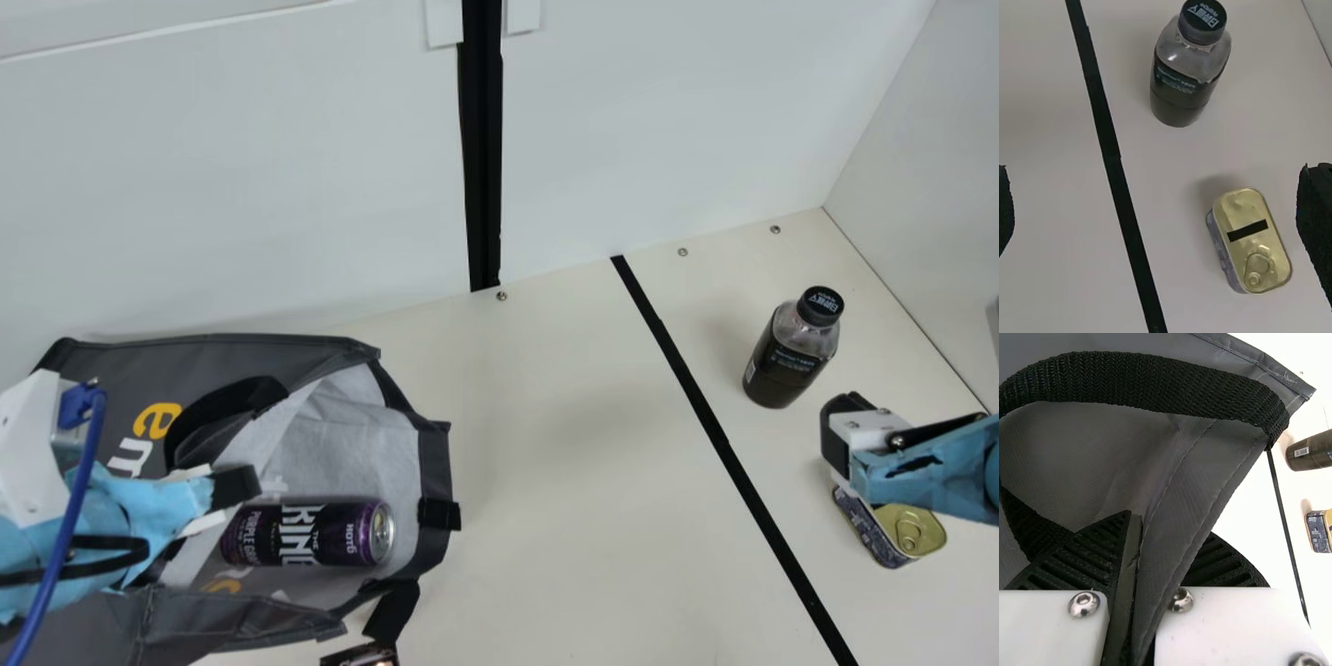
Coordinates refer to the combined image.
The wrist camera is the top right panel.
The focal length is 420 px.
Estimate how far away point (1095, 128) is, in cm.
47.1
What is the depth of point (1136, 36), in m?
0.524
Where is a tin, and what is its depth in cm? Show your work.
Location: (1250, 240)
Opposite edges: (1227, 193), (1266, 290)
Span in the image = sqrt((1266 - 1227)**2 + (290 - 193)**2) = 105 px
Physical span ~ 9.9 cm
Distance = focal length * physical span / span in the image = 420 * 9.9 / 105 = 39.6 cm
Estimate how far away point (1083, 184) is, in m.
0.445
